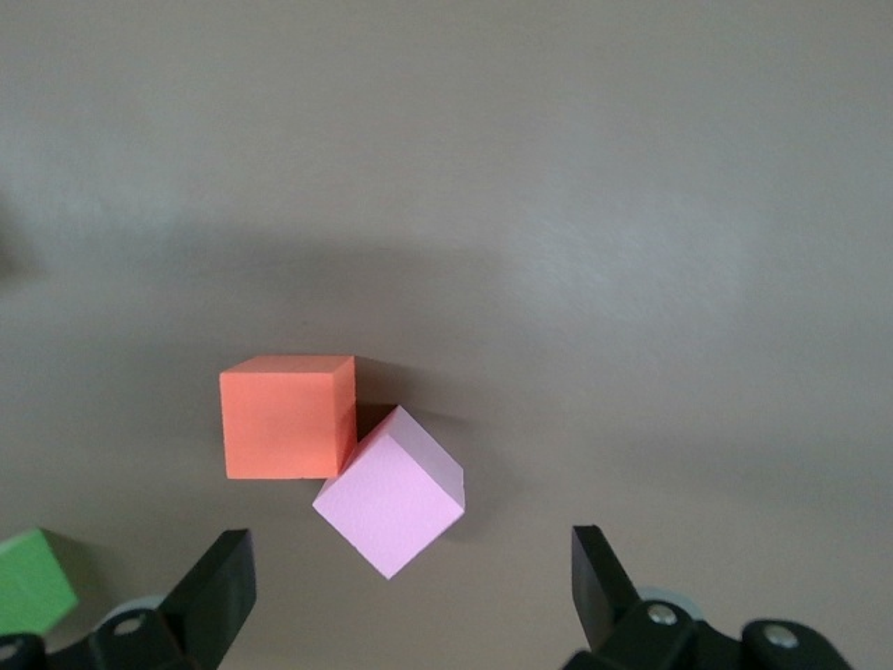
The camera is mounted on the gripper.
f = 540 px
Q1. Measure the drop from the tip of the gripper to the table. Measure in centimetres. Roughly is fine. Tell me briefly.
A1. I'd estimate 18 cm.

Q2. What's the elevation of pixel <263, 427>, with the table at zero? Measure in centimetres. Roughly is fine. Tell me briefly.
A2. Its height is 6 cm.

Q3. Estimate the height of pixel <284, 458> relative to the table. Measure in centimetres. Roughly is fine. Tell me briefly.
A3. It's 6 cm up.

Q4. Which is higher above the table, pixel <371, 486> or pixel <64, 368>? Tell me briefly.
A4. Pixel <371, 486> is higher.

